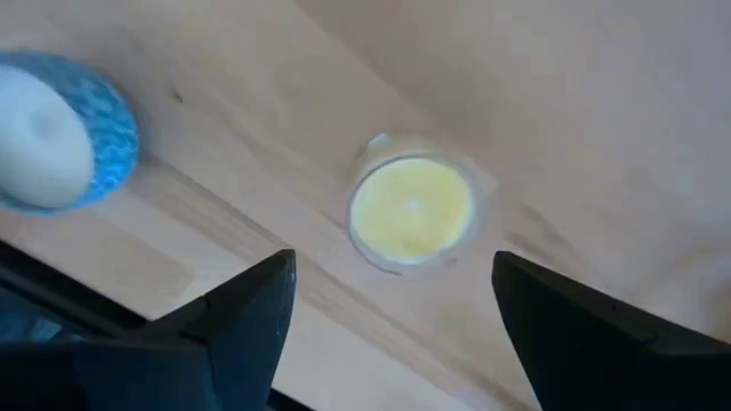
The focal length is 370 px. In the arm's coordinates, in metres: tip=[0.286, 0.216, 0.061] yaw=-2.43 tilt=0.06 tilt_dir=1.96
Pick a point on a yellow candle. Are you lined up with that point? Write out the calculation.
Yellow candle: at (412, 207)
Spot straight below the gripper: (393, 210)
Offset right in the picture ≈ 0.008 m
Offset up in the picture ≈ 0.001 m
Picture right, in the arm's axes = (cos(yaw), sin(yaw)) = (cos(-2.43), sin(-2.43)) = (-0.757, -0.653)
Picture up, in the arm's axes = (-sin(yaw), cos(yaw)) = (0.653, -0.757)
Move = offset right × picture right + offset up × picture up = 0.008 × (-0.757, -0.653) + 0.001 × (0.653, -0.757) = (-0.005, -0.006) m
New position = tip + move = (0.286, 0.216) + (-0.005, -0.006) = (0.281, 0.210) m
Distance to move = √((-0.005)² + (-0.006)²) = 0.008 m
Lined up (within 0.02 m)? 0.008 < 0.02, so yes
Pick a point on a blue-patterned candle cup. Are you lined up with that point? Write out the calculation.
Blue-patterned candle cup: at (89, 95)
Spot straight below the gripper: (393, 210)
Offset right in the picture ≈ -0.112 m
Offset up in the picture ≈ 0.043 m
Picture right, in the arm's axes = (cos(yaw), sin(yaw)) = (cos(-2.43), sin(-2.43)) = (-0.757, -0.653)
Picture up, in the arm's axes = (-sin(yaw), cos(yaw)) = (0.653, -0.757)
Move = offset right × picture right + offset up × picture up = -0.112 × (-0.757, -0.653) + 0.043 × (0.653, -0.757) = (0.113, 0.041) m
New position = tip + move = (0.286, 0.216) + (0.113, 0.041) = (0.399, 0.257) m
Distance to move = √(0.113² + 0.041²) = 0.120 m
Lined up (within 0.02 m)? 0.120 ≥ 0.02, so no
